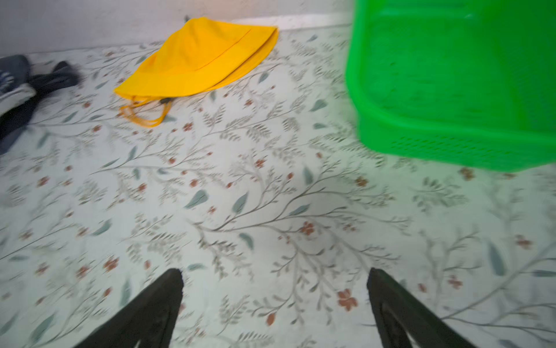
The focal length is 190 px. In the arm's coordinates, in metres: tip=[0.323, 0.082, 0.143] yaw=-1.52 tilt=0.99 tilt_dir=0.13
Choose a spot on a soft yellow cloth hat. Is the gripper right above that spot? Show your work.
Soft yellow cloth hat: at (213, 51)
Where the gripper would land: (290, 286)
Error right in the picture ≈ -0.140 m
Error up in the picture ≈ 0.379 m
Picture right, in the arm's axes = (cos(yaw), sin(yaw)) = (cos(-1.52), sin(-1.52)) = (0.051, -0.999)
Picture up, in the arm's axes = (-sin(yaw), cos(yaw)) = (0.999, 0.051)
Move = error right × picture right + error up × picture up = -0.140 × (0.051, -0.999) + 0.379 × (0.999, 0.051) = (0.371, 0.159) m
Target = tip + move = (0.323, 0.082) + (0.371, 0.159) = (0.694, 0.241) m
Distance to move = √(0.371² + 0.159²) = 0.404 m
Lined up (within 0.02 m)? 0.404 ≥ 0.02, so no
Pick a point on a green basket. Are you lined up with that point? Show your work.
Green basket: at (450, 75)
Where the gripper would land: (290, 286)
Error right in the picture ≈ 0.264 m
Error up in the picture ≈ 0.275 m
Picture right, in the arm's axes = (cos(yaw), sin(yaw)) = (cos(-1.52), sin(-1.52)) = (0.051, -0.999)
Picture up, in the arm's axes = (-sin(yaw), cos(yaw)) = (0.999, 0.051)
Move = error right × picture right + error up × picture up = 0.264 × (0.051, -0.999) + 0.275 × (0.999, 0.051) = (0.288, -0.250) m
Target = tip + move = (0.323, 0.082) + (0.288, -0.250) = (0.611, -0.168) m
Distance to move = √(0.288² + (-0.250)²) = 0.381 m
Lined up (within 0.02 m)? 0.381 ≥ 0.02, so no
